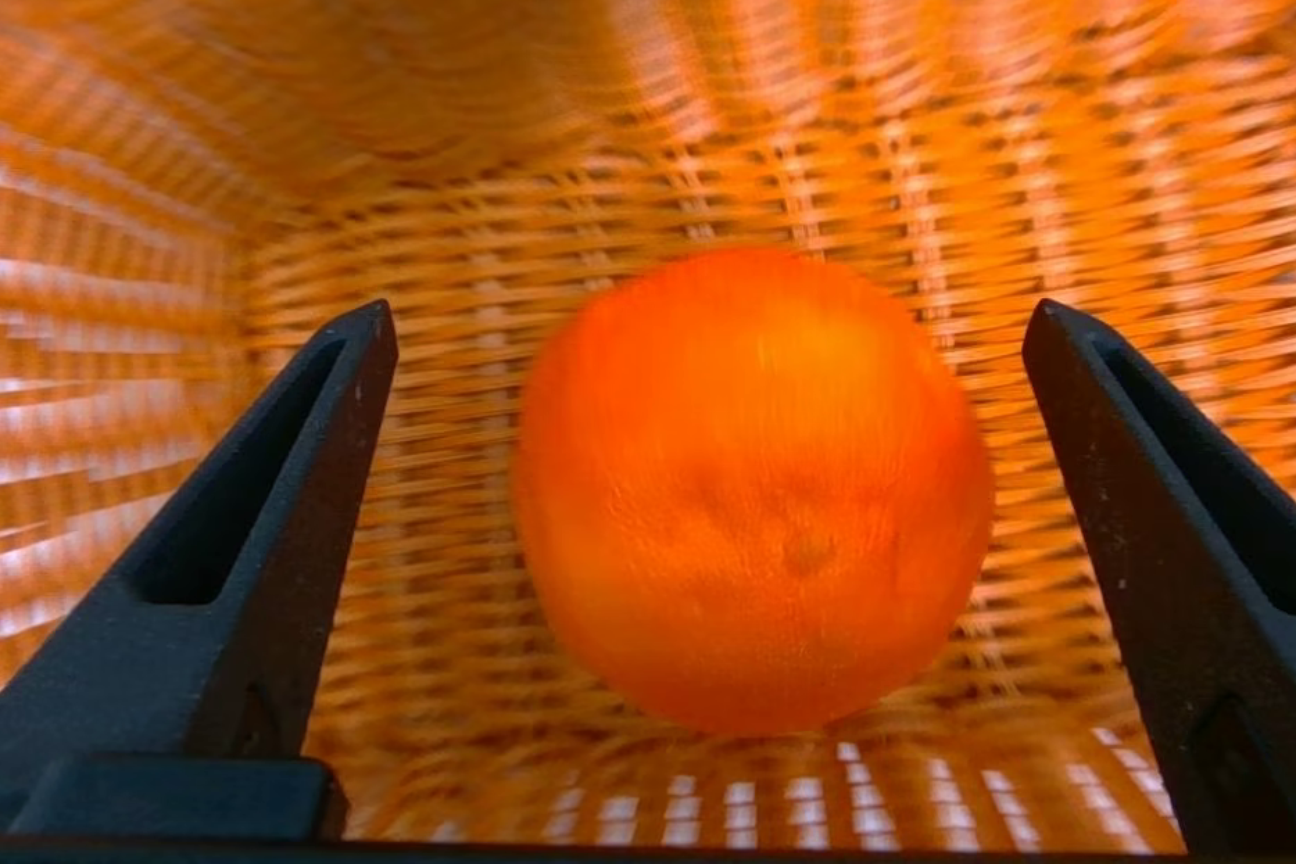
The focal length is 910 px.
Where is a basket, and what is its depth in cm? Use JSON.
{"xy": [168, 106], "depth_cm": 17.2}
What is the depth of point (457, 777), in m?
0.184
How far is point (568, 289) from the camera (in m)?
0.198
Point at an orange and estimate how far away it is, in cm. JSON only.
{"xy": [754, 473], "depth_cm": 12.5}
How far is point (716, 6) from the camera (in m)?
0.162
